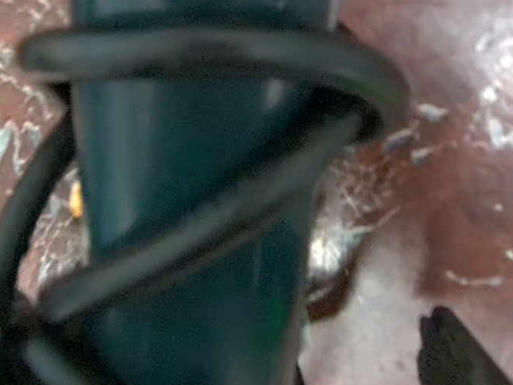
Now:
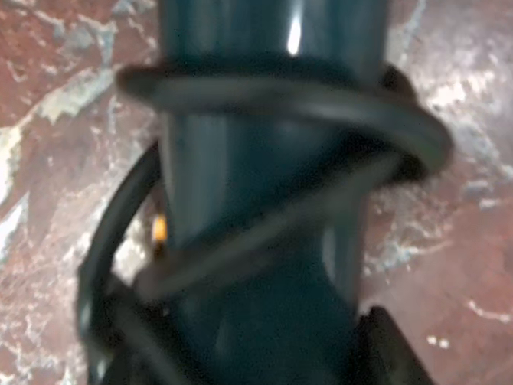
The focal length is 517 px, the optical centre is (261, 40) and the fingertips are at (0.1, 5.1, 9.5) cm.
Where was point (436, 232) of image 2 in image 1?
[376, 202]
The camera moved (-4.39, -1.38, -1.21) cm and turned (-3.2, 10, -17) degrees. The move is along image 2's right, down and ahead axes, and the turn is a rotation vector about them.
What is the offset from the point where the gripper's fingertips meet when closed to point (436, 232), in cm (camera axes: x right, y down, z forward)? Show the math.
Same point in image 1: (376, 202)
Lens distortion: small
Corrected for the turn = (376, 202) rotated by (3.2, -10, 17) degrees = (238, 181)
Disparity in x = 238 − 436 = -198 px
Pixels from centre = 238 − 261 = -23 px
Depth = (focal length × move right − pixels from centre × move ahead) / disparity = (517 × (-4.39) − (-23) × (-1.21)) / (-198) = (-2269.63 − 27.83) / (-198) = -2297.46 / (-198) = 11.6 cm
Right of the camera ≈ 3.9 cm
Down from the camera ≈ 4.0 cm
From the fingertips = (right, down, depth) − fingertips = (3.9, 4.0, 11.6) − (0.1, 5.1, 9.5) = (3.8, -1.1, 2.1) cm
Between the fingers? no
